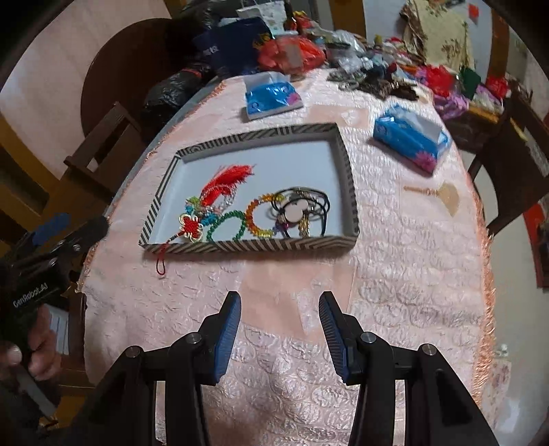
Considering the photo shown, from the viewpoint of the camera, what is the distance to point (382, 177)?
29.3 centimetres

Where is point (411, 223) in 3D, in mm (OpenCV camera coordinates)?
(188, -28, 250)

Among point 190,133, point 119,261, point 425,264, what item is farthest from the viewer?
point 190,133

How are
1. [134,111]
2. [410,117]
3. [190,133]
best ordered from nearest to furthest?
[410,117], [190,133], [134,111]

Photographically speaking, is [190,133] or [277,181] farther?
[190,133]

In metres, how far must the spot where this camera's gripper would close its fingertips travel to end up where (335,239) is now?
0.131

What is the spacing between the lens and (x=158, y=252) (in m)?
0.320

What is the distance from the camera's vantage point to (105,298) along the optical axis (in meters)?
0.310

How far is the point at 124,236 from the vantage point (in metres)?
0.366

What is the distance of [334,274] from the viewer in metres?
0.246

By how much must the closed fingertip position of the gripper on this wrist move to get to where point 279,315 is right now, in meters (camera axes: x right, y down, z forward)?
(0.004, 0.048, 0.110)

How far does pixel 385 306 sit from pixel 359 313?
0.033 metres

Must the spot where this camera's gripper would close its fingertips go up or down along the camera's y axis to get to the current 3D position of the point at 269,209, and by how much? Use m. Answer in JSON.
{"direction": "up", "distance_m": 0.086}

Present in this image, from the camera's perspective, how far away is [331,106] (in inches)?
16.12

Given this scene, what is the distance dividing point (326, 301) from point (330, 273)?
0.146 metres

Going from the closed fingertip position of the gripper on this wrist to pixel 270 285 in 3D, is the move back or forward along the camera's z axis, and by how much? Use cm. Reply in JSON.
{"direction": "forward", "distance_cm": 12.8}

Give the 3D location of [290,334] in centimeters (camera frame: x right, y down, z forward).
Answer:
(1.7, 10.3, 22.6)

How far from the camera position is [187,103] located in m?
0.634

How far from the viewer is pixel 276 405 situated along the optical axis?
191 mm

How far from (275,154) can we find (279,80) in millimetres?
220

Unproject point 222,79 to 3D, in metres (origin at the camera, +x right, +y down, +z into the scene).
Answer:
(-0.222, -0.681, 0.663)

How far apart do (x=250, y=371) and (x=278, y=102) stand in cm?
51.1

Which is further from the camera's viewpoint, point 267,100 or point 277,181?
point 267,100

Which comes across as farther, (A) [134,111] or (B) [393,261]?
(A) [134,111]

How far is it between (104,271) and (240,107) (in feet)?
1.729

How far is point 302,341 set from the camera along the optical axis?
22.0 cm

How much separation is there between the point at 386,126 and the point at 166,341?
1.596 feet
